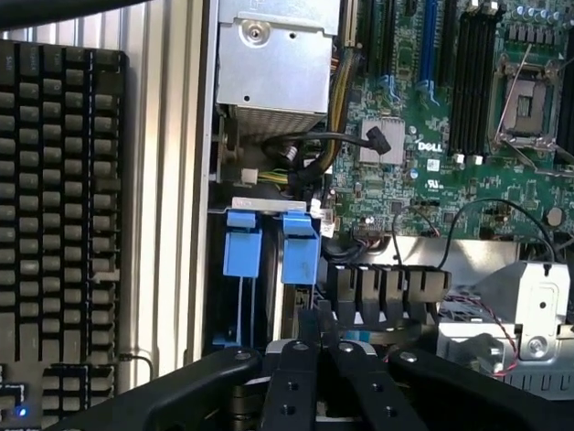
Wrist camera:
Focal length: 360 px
**Question:** Please identify which of the blue-framed disk near (301, 258) and the green motherboard near (452, 193) is nearest the camera. Use a full sentence.
**Answer:** Between the blue-framed disk near (301, 258) and the green motherboard near (452, 193), the one more in the foreground is the blue-framed disk.

**Question:** Depth of the power supply near (269, 70) from the viewer in cm? Use a full sentence.
**Answer:** The power supply near (269, 70) appears at a camera distance of 19.9 centimetres.

**Question:** Tell me which of the spot at pixel (175, 382) and the spot at pixel (269, 81) sits nearer to the lens. Use a full sentence.
**Answer:** From the camera's viewpoint, the closer of the spot at pixel (175, 382) and the spot at pixel (269, 81) is the spot at pixel (175, 382).

**Question:** What's nearer the camera in this picture, the spot at pixel (365, 274) or the spot at pixel (194, 24)? Use a full sentence.
**Answer:** For the spot at pixel (365, 274) versus the spot at pixel (194, 24), closer to the camera is the spot at pixel (365, 274).

**Question:** What's the spatial distance between the blue-framed disk near (301, 258) and the power supply near (269, 70) in cm? Use a full sentence.
**Answer:** The distance of the blue-framed disk near (301, 258) from the power supply near (269, 70) is about 10.9 centimetres.

